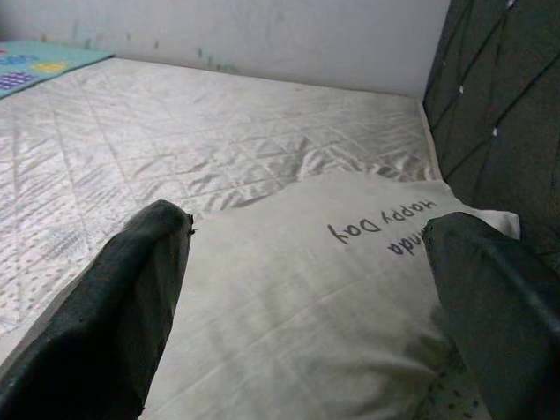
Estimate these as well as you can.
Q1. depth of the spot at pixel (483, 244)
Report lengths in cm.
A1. about 7.7 centimeters

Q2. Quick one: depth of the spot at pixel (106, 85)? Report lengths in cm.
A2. about 117.1 centimeters

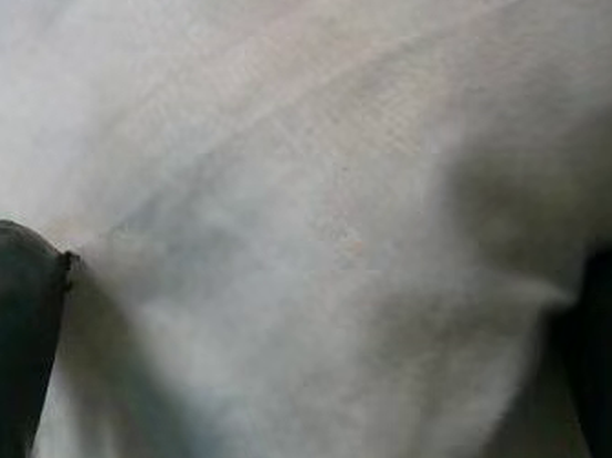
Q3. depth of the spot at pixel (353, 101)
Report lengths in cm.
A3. about 7.7 centimeters

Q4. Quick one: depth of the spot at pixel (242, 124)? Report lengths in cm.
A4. about 8.1 centimeters

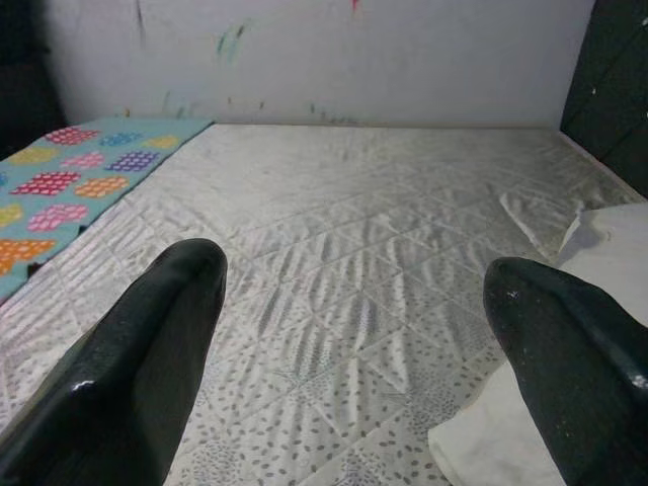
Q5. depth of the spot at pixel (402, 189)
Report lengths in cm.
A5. about 100.1 centimeters

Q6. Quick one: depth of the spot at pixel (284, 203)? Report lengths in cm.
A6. about 94.7 centimeters

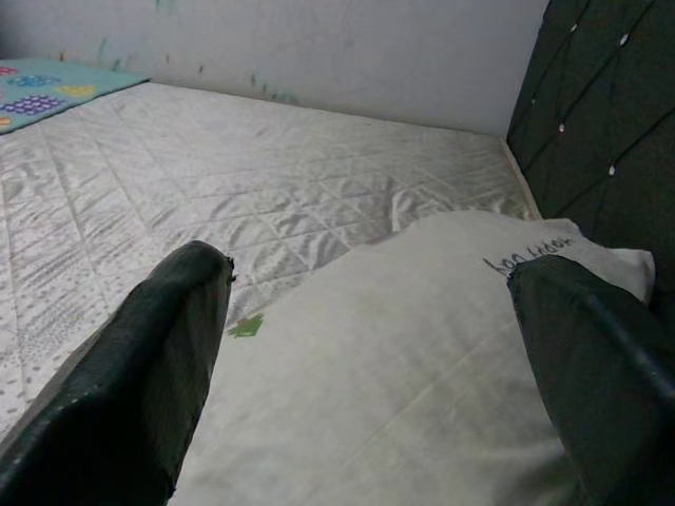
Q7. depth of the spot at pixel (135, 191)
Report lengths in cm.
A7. about 83.4 centimeters

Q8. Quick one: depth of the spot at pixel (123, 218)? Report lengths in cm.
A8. about 74.8 centimeters

